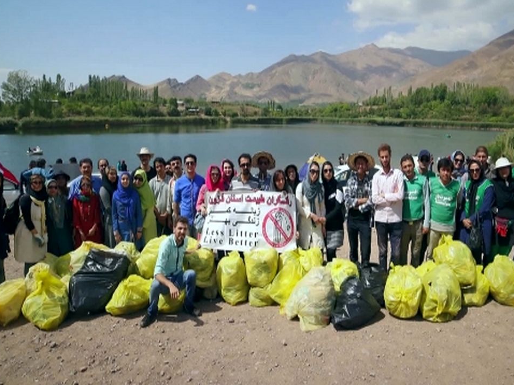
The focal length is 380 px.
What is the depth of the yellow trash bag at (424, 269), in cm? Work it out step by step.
Opposite edges: (417, 273), (433, 260)
True size ≈ 24.0 cm
Size in pixels = √((433 − 417)² + (273 − 260)²) = 21 px
Distance = focal length × true size / size in pixels = 380 × 24.0 / 21 = 434.3 cm
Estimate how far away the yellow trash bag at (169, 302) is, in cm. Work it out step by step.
Opposite edges: (158, 302), (183, 301)
True size ≈ 28.2 cm
Size in pixels = √((183 − 158)² + (302 − 301)²) = 25 px
Distance = focal length × true size / size in pixels = 380 × 28.2 / 25 = 428.6 cm
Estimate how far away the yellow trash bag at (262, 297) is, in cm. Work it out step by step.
Opposite edges: (248, 301), (273, 301)
True size ≈ 30.2 cm
Size in pixels = 273 − 248 = 25 px
Distance = focal length × true size / size in pixels = 380 × 30.2 / 25 = 459.0 cm
